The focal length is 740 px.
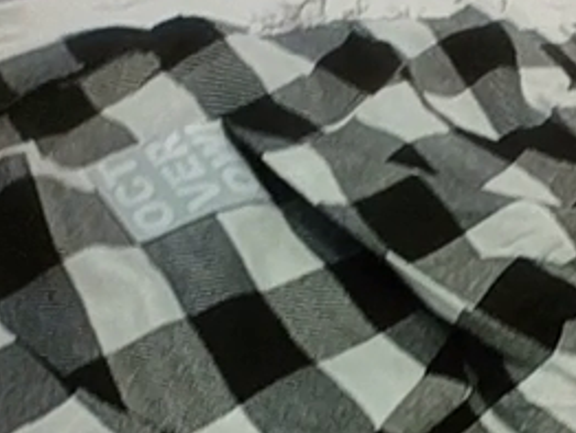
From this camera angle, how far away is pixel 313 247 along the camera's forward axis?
314 mm

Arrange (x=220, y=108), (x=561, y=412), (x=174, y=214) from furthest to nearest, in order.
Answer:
(x=220, y=108), (x=174, y=214), (x=561, y=412)

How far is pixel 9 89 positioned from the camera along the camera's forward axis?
0.355m

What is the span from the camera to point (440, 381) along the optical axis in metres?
0.264

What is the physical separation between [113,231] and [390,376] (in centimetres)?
11.9

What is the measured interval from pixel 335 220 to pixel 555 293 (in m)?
0.101

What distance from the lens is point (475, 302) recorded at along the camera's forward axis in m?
0.297

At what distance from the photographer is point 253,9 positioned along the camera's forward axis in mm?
453

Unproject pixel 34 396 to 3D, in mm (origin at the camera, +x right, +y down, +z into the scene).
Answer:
(-90, 59, 245)

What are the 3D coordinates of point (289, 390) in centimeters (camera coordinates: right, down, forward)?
(0.0, 5.9, 25.0)

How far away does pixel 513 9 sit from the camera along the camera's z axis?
0.499 metres

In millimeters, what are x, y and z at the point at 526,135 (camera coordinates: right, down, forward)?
(125, -45, 380)

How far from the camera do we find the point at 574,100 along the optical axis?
40.5 centimetres

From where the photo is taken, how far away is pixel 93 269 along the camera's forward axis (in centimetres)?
26.1

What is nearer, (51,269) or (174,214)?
(51,269)

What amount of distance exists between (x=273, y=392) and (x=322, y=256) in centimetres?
8.0

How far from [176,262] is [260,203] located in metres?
0.052

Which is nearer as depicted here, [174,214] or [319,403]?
[319,403]

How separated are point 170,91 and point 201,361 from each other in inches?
6.56

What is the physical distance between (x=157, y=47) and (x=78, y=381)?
196mm

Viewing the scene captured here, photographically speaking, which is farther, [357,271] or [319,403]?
[357,271]

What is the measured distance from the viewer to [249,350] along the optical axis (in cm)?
25.9

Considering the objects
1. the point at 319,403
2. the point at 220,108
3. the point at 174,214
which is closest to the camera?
the point at 319,403
